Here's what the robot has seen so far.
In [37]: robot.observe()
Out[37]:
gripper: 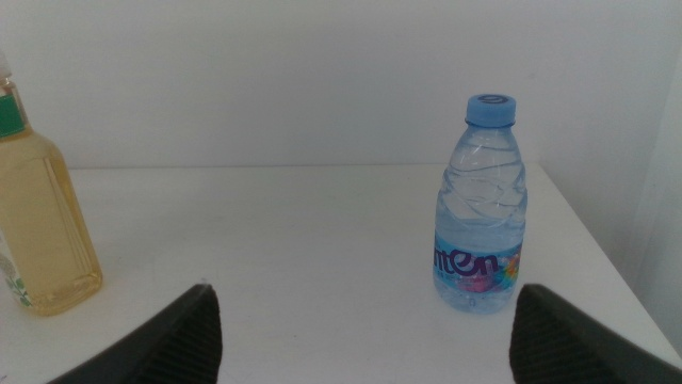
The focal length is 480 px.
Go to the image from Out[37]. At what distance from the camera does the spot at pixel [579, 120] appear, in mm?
Roughly 599 millimeters from the viewpoint.
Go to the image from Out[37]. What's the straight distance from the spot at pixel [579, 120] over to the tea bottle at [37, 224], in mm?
It's about 584 millimeters.
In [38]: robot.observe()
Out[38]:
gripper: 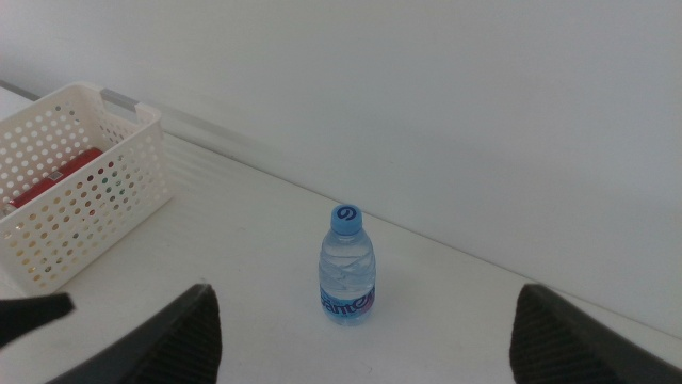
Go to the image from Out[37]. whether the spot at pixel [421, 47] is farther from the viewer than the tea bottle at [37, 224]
yes
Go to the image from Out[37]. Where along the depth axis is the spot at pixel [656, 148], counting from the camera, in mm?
That's 599 millimeters.
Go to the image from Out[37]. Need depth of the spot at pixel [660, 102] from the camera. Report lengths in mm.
Approximately 582 millimeters.
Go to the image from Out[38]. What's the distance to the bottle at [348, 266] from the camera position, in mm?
504 millimeters.
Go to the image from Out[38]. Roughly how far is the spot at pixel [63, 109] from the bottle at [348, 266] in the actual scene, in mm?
496 millimeters
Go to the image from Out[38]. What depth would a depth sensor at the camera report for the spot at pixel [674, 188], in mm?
Close to 457 millimeters.
